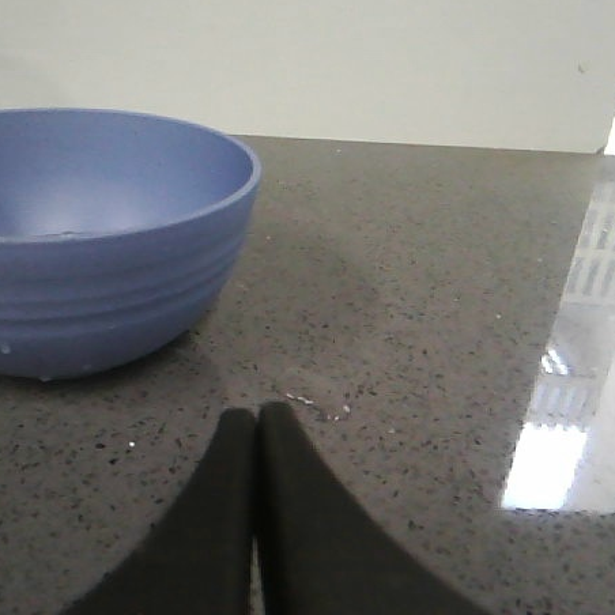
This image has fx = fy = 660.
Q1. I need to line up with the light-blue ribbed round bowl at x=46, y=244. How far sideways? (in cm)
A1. 5.6cm left.

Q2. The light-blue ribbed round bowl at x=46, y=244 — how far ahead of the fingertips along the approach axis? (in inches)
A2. 2.8in ahead.

